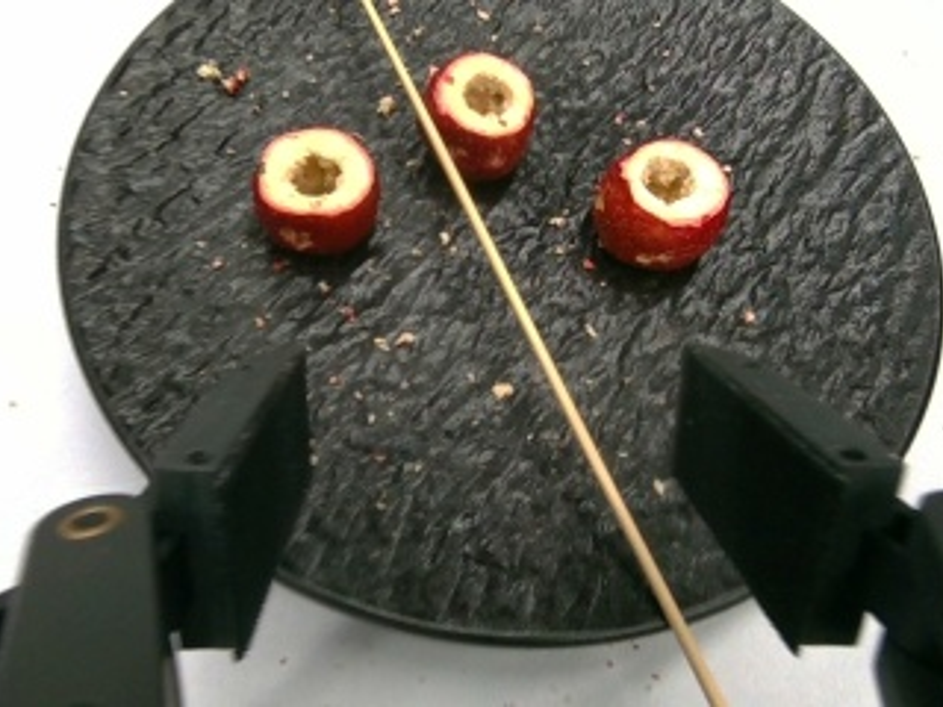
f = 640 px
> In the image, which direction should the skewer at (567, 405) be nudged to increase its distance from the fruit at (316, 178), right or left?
Right
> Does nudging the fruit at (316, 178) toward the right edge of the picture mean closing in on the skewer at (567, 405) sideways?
Yes
